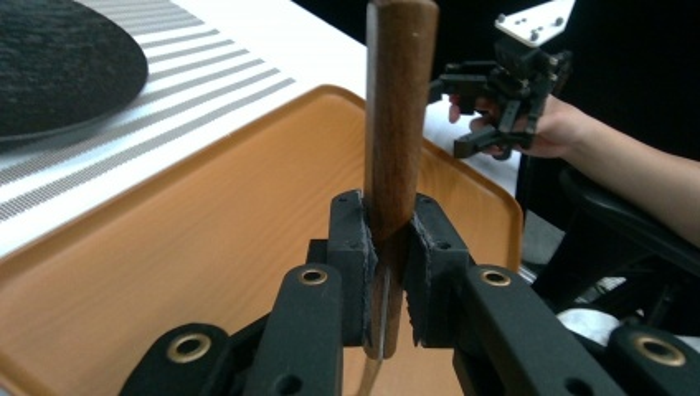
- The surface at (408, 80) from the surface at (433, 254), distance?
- Somewhere around 1.5 inches.
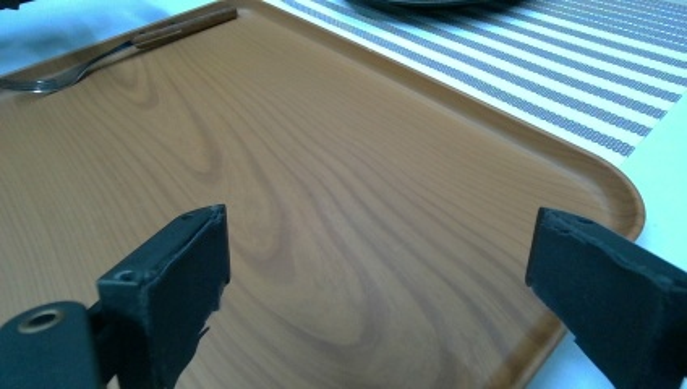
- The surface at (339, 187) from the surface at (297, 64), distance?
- Somewhere around 5.3 inches.
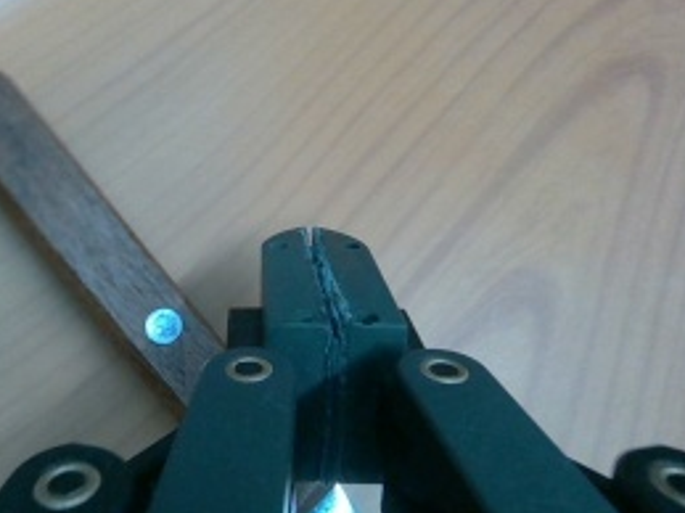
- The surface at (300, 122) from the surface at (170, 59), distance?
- Somewhere around 1.3 inches.
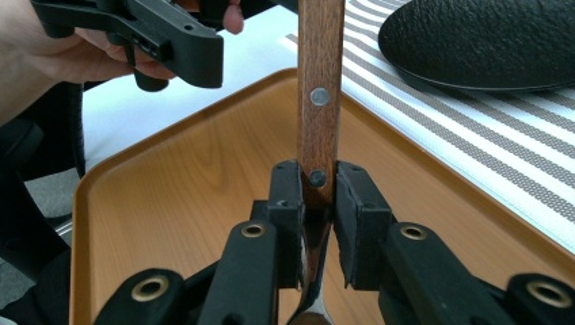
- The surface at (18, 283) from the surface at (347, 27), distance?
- Somewhere around 53.2 inches.
